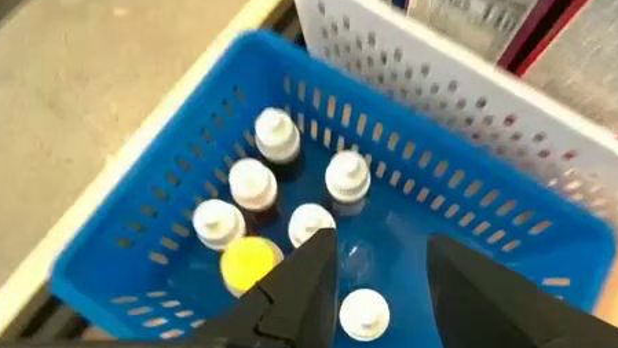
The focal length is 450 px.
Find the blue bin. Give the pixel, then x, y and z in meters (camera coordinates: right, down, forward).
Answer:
[174, 216], at (-0.052, 0.017, 0.177)

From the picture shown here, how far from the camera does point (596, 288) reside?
13.3 cm

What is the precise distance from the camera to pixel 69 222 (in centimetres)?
20.8

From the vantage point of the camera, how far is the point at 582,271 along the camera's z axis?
140 millimetres

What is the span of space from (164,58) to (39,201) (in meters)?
0.46

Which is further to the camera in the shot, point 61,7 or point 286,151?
point 61,7

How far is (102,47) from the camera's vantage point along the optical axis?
3.987ft

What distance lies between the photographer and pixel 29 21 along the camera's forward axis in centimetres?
125.4

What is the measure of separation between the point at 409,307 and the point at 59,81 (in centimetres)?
124.9

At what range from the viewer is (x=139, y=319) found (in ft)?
0.48

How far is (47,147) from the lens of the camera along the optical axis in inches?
44.65

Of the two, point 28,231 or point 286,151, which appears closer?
point 286,151

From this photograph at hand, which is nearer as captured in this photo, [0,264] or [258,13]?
[258,13]

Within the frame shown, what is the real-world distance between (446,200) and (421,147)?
0.03 meters

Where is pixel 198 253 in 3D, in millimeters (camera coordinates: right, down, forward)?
(-47, 34, 196)

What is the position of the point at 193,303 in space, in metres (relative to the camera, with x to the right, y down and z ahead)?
(-0.048, 0.054, 0.190)

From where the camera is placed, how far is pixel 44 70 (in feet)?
3.95

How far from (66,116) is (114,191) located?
3.787 feet
